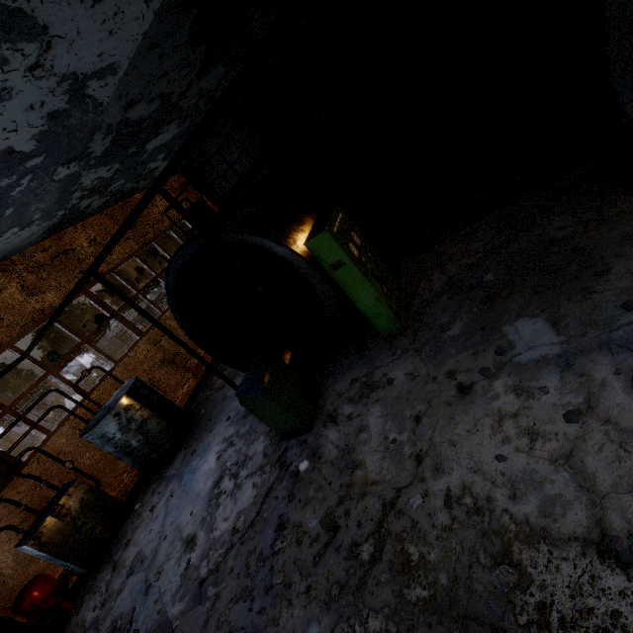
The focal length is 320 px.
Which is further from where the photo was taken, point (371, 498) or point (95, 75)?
point (95, 75)

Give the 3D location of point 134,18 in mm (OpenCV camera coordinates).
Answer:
(-3169, -5178, 5496)

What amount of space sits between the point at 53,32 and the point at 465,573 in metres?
8.35

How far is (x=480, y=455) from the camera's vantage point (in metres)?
3.48

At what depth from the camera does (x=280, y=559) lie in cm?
424

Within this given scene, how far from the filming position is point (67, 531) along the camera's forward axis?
23.6 feet

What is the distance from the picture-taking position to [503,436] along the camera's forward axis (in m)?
3.46

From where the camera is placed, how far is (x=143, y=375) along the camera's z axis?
10969mm

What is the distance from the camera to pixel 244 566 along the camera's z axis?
455 cm

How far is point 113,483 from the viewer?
9.03 metres

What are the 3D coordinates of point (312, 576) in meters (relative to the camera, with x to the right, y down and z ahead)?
(-0.05, 3.11, 3.79)

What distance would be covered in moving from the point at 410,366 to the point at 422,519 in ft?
7.46

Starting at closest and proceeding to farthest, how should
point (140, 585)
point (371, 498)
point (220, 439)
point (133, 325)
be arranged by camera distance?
point (371, 498)
point (140, 585)
point (220, 439)
point (133, 325)

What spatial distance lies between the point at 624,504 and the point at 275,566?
390cm

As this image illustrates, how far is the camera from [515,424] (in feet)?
11.3

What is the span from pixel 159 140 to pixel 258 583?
12744 millimetres

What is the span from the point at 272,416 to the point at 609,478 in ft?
14.8

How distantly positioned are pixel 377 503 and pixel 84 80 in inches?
335

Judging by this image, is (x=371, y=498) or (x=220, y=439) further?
(x=220, y=439)

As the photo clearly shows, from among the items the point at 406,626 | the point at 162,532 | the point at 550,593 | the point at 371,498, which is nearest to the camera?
the point at 550,593

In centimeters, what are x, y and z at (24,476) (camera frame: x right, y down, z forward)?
(-704, 385, 762)

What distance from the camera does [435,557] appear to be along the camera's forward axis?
10.1ft

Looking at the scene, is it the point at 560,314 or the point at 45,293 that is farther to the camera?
the point at 45,293
